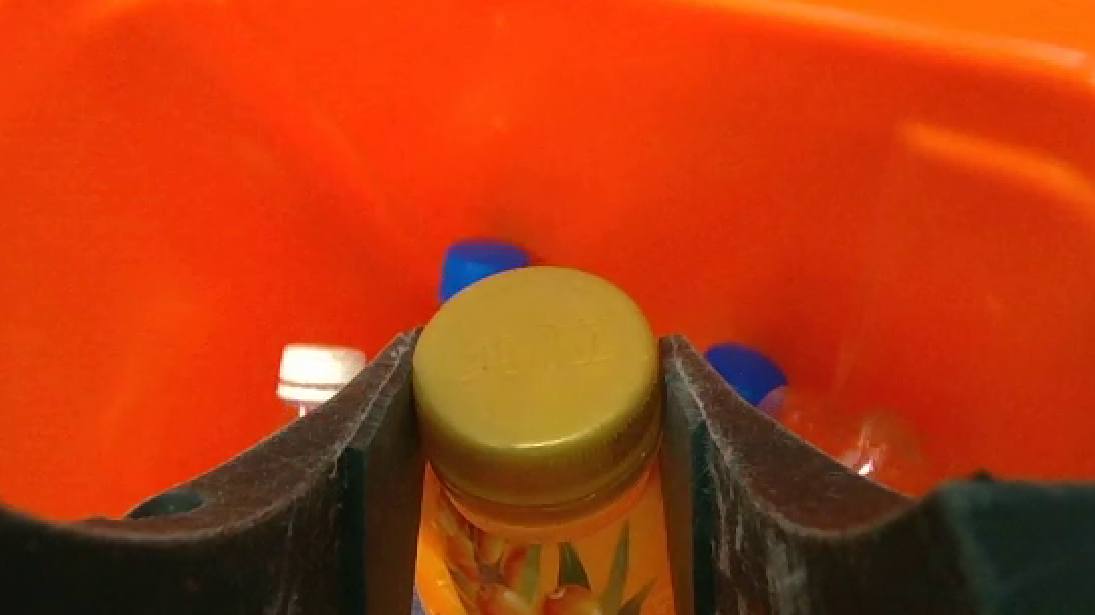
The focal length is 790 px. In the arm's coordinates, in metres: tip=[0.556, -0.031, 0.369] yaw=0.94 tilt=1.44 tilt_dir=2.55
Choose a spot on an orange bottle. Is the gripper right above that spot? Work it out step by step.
Orange bottle: pixel (545, 587)
Going straight down, the gripper lands at: (554, 355)
Gap right in the image: about -0.003 m
Gap up in the image: about -0.040 m
Image right, in the arm's axes = (cos(yaw), sin(yaw)) = (cos(0.94), sin(0.94)) = (0.590, 0.808)
Image up, in the arm's axes = (-sin(yaw), cos(yaw)) = (-0.808, 0.590)
Move = gap right * image right + gap up * image up = -0.003 * (0.590, 0.808) + (-0.040) * (-0.808, 0.590) = (0.031, -0.026) m
Target = tip + move = (0.556, -0.031) + (0.031, -0.026) = (0.587, -0.057) m
Length of the move = sqrt(0.031^2 + (-0.026)^2) = 0.040 m
Lined up (within 0.02 m)? 0.040 >= 0.02, so no
